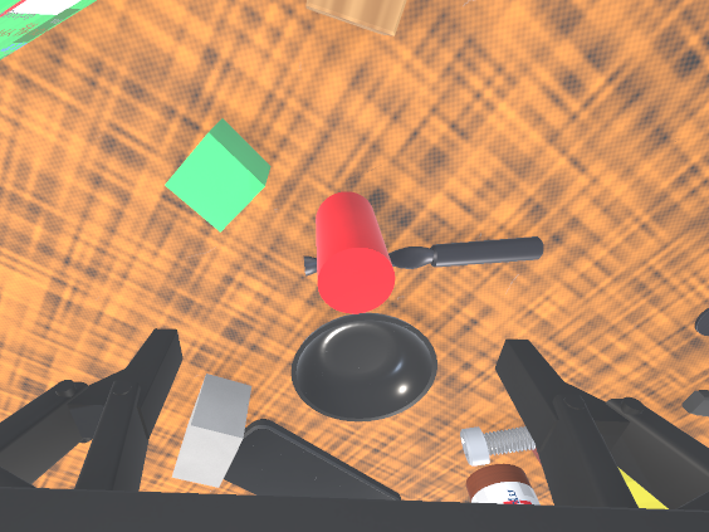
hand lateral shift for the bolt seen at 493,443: 11.5 cm to the right
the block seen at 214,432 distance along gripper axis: 4.7 cm
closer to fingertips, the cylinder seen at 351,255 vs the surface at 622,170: the cylinder seen at 351,255
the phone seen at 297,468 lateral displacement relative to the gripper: 2.0 cm to the left
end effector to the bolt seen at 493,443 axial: 7.6 cm
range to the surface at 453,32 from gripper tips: 13.1 cm
